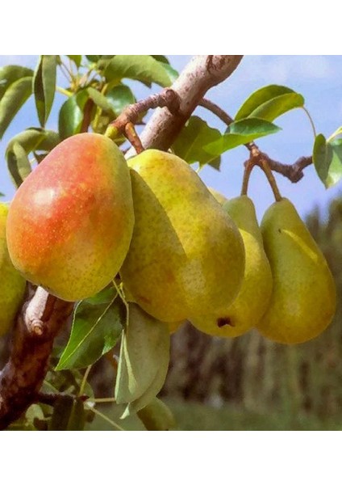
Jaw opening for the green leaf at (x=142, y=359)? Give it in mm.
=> roughly 29 mm
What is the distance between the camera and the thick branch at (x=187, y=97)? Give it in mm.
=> roughly 715 mm
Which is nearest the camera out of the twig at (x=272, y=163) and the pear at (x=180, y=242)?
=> the pear
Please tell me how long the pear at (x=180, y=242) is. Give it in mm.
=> roughly 92 mm
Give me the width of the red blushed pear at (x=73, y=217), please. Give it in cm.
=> roughly 6.5 cm
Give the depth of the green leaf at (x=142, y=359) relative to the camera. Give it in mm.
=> roughly 700 mm
